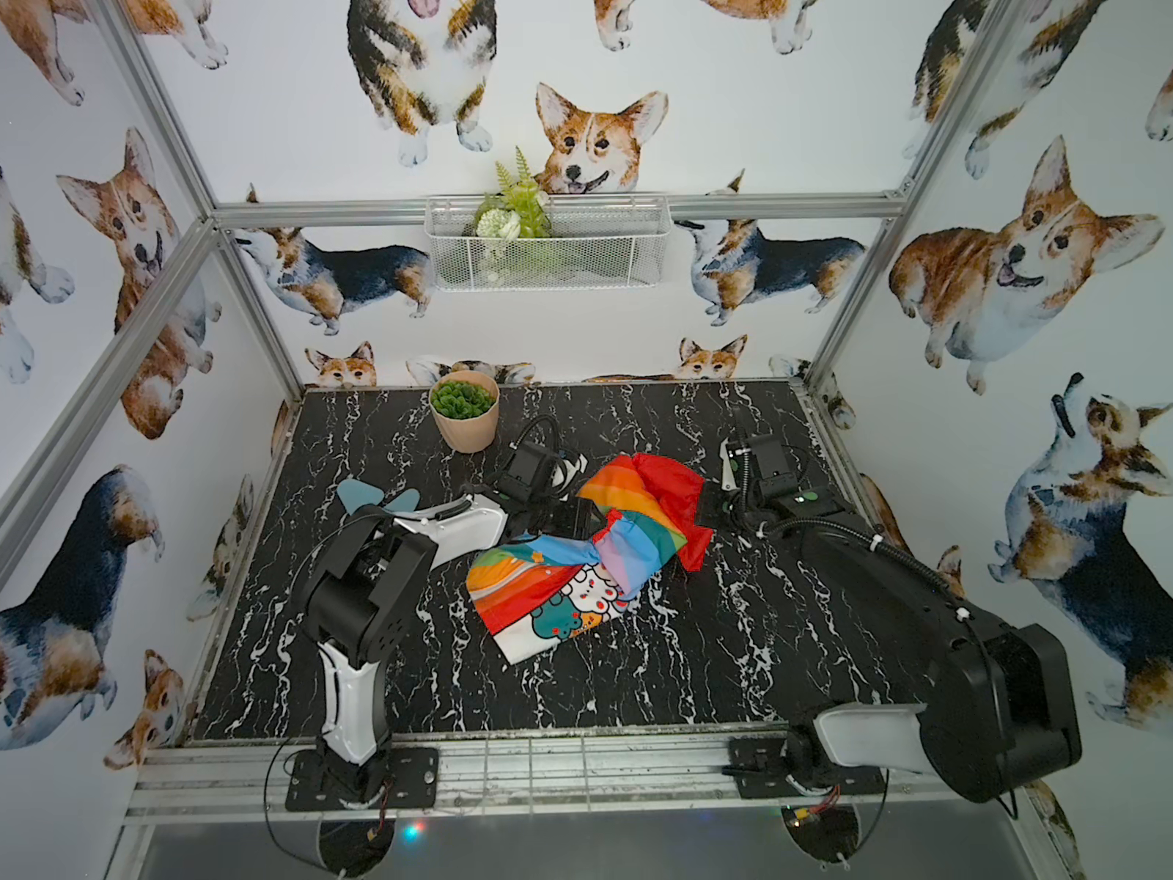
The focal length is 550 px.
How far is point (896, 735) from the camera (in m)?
0.54
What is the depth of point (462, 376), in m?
1.10
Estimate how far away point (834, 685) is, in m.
0.83
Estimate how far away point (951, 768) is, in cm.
44.8
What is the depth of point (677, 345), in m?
1.22
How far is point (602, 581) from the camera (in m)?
0.91
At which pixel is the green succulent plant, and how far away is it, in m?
(455, 400), 1.040 m
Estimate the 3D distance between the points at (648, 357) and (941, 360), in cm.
54.0
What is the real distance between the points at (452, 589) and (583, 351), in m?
0.60
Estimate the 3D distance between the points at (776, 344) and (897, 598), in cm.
82.5
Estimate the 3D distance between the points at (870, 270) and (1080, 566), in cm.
59.4
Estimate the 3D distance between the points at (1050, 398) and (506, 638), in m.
0.82
